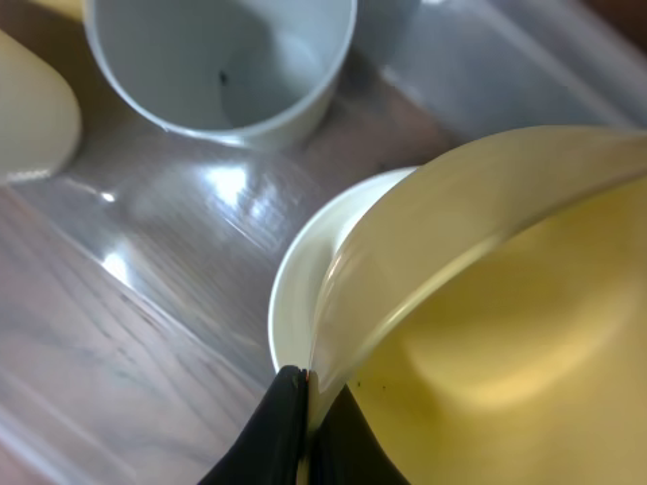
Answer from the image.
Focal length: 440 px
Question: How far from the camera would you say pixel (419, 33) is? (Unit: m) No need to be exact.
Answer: It's about 0.20 m away.

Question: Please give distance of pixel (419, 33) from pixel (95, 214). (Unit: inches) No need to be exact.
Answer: About 7 in.

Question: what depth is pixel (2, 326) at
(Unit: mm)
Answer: Somewhere near 224 mm.

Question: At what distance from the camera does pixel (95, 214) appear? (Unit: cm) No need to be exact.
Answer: Approximately 22 cm.

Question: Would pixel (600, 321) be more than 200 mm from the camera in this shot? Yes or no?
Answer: no

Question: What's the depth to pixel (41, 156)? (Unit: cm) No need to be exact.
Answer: Approximately 18 cm.

